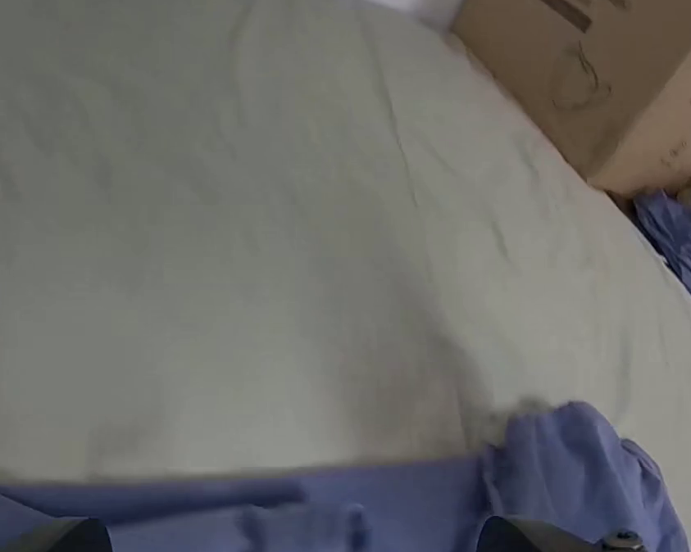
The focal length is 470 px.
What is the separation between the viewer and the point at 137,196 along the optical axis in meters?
0.32

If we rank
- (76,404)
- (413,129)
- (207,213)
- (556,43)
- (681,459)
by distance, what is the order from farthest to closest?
1. (556,43)
2. (413,129)
3. (681,459)
4. (207,213)
5. (76,404)

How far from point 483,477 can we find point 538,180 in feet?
1.57

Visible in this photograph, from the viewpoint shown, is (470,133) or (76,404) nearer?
(76,404)

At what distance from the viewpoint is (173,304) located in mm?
271

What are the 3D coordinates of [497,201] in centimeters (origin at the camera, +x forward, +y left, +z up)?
(51.7, -17.6, 8.7)

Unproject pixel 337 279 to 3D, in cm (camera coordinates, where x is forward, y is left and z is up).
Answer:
(33.8, 0.6, -0.3)

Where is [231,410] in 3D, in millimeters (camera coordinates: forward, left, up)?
(243, 62, -74)

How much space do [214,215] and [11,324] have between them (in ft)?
0.54

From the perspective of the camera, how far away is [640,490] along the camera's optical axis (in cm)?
26.9

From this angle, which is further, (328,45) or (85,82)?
(328,45)

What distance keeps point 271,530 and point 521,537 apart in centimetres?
14.2

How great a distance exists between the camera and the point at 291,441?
24.5 centimetres

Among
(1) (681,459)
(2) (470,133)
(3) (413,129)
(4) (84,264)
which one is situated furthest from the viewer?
(2) (470,133)

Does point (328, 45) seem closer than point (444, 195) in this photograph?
No

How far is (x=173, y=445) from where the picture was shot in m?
0.22

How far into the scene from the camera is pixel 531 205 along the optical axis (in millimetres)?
549

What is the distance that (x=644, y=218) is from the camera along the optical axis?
71.8 centimetres

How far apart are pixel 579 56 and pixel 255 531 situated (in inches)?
34.79

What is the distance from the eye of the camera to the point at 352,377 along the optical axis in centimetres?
28.8

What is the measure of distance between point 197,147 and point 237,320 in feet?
0.58

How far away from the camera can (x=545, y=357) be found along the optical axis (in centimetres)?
37.7

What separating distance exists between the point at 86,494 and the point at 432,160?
46.5 centimetres
